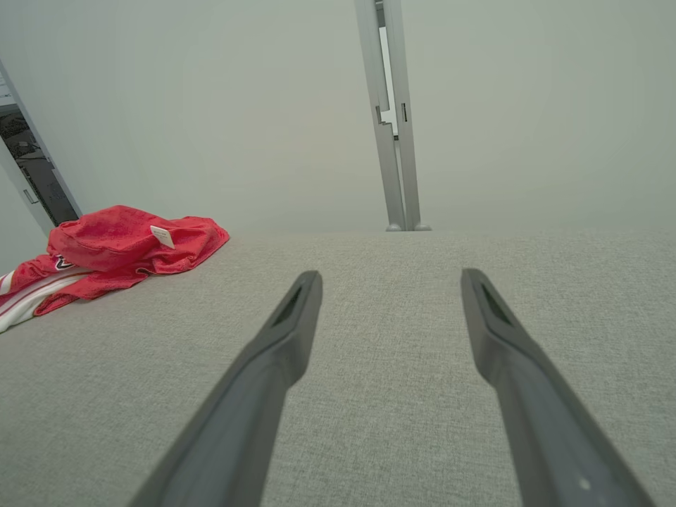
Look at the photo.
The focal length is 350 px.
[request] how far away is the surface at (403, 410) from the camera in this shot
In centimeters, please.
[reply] Approximately 22.3 cm
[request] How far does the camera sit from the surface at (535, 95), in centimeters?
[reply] Approximately 57.6 cm
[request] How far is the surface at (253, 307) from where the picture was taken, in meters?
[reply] Approximately 0.365 m
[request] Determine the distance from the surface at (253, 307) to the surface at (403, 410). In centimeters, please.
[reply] Approximately 19.6 cm
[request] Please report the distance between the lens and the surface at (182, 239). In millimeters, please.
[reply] Approximately 510 mm
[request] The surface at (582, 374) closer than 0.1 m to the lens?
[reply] Nope
